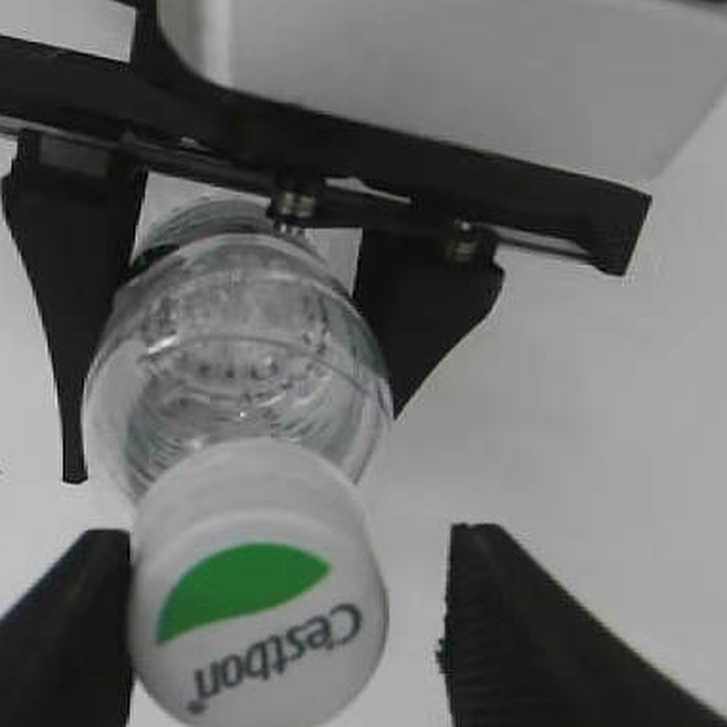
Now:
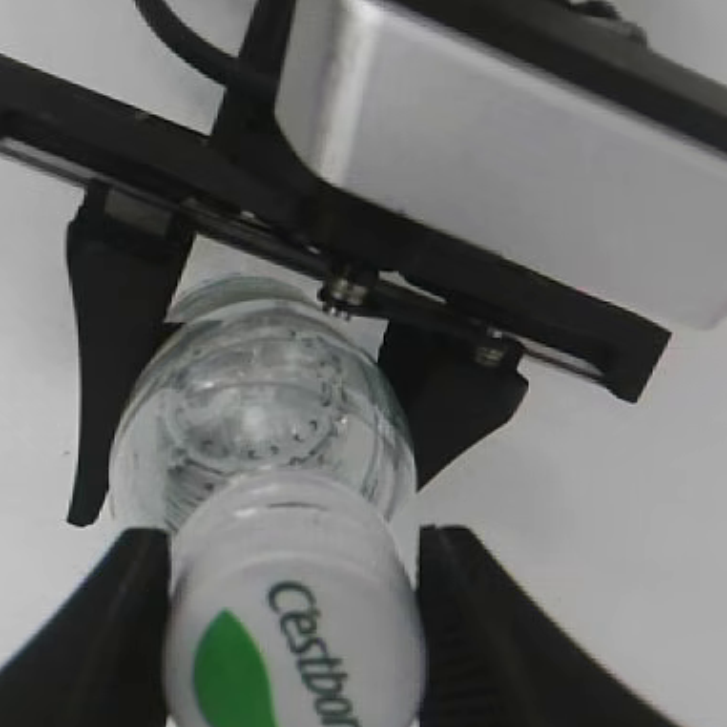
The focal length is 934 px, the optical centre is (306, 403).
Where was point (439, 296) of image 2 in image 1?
[403, 197]
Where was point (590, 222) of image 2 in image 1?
[502, 82]
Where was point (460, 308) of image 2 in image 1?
[427, 205]
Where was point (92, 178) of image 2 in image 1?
[22, 128]
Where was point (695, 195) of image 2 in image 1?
[611, 34]
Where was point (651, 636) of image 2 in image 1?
[689, 515]
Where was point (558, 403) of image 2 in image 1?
[560, 293]
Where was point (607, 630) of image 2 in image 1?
[642, 516]
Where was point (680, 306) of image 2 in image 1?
[617, 159]
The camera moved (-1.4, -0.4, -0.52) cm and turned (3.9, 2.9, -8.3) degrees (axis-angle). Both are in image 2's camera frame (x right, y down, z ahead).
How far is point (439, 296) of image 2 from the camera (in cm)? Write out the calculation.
In image 1: (403, 197)
Lens distortion: small
With the camera's turn undone = (403, 197) rotated by (-3.9, -2.9, 8.3) degrees = (378, 276)
Disparity in x = 378 - 439 = -61 px
Pixels from centre = 378 - 306 = 72 px
Depth = (focal length * move right - pixels from centre * move ahead) / disparity = (934 * (-1.4) - 72 * (-0.52)) / (-61) = (-1307.6 - (-37.44)) / (-61) = -1270.16 / (-61) = 20.8 cm
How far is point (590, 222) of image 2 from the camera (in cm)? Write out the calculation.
In image 1: (502, 82)
Lens distortion: small
With the camera's turn undone = (502, 82) rotated by (-3.9, -2.9, 8.3) degrees = (488, 181)
Disparity in x = 488 - 590 = -102 px
Pixels from centre = 488 - 306 = 182 px
Depth = (focal length * move right - pixels from centre * move ahead) / disparity = (934 * (-1.4) - 182 * (-0.52)) / (-102) = (-1307.6 - (-94.64)) / (-102) = -1212.96 / (-102) = 11.9 cm
